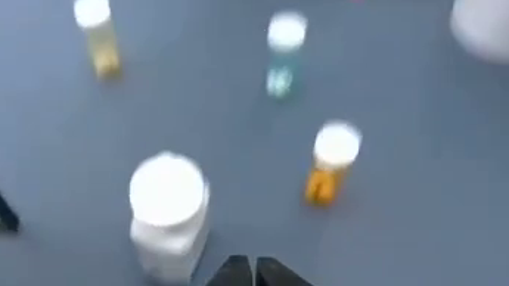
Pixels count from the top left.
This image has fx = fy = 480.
(1) Which side of the orange bottle at (x=338, y=143), right or left from the camera's view, is farther from the white cap at (x=167, y=182) for a hand to reach in?
A. left
B. right
Solution: B.
(2) Sweeping the white cap at (x=167, y=182) closer to the orange bottle at (x=338, y=143): fingers go on which side of the white cap at (x=167, y=182), right or left, in the camera view?
A. left
B. right
Solution: A.
